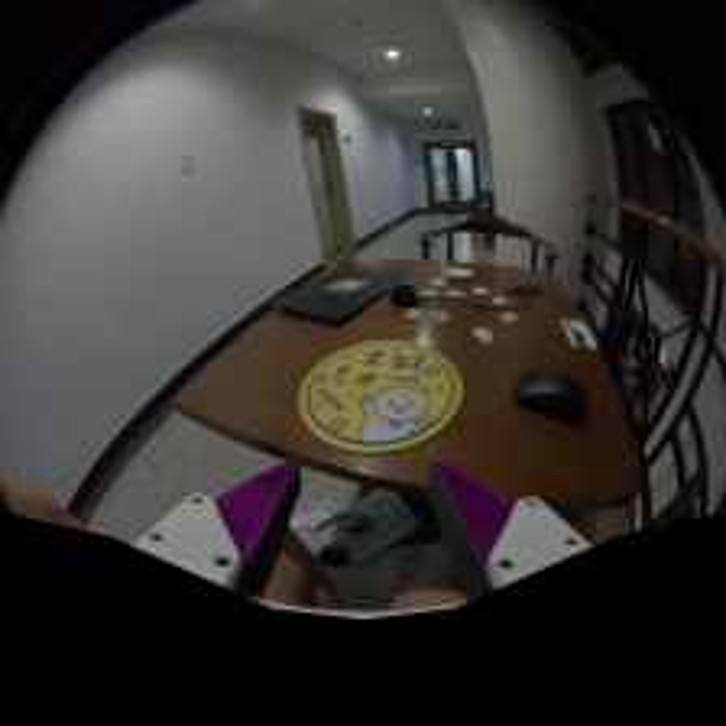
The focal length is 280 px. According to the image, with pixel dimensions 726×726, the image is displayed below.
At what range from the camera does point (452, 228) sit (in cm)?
131.2

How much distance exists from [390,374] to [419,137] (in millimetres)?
7005

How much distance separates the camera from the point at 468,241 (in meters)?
4.142

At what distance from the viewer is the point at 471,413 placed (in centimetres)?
32.5

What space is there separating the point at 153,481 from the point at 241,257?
5.765ft

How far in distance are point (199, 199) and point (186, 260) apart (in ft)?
1.498

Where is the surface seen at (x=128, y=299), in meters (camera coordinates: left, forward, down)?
(1.398, 1.201, -0.369)

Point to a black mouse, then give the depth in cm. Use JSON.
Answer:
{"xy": [552, 393], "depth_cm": 28.8}

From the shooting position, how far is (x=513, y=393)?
0.338 metres

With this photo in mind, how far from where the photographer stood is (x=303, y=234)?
2717mm

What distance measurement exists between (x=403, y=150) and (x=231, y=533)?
6956 mm

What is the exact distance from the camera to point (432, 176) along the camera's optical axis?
5.457m

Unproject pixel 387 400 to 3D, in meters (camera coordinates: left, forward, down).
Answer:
(-0.031, 0.364, 0.049)

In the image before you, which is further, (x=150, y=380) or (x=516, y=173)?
(x=150, y=380)

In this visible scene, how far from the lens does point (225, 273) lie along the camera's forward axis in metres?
1.915

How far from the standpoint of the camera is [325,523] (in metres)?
0.945

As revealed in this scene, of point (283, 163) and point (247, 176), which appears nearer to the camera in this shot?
point (247, 176)

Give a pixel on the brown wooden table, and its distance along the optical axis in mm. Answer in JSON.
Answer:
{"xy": [260, 374], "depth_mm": 449}

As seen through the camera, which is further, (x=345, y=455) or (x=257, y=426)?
(x=257, y=426)
